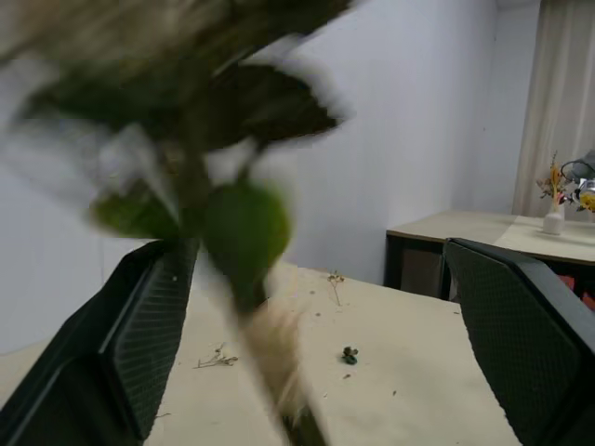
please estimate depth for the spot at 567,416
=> 61 mm
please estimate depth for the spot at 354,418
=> 397 mm
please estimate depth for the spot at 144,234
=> 88 mm
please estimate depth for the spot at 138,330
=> 66 mm
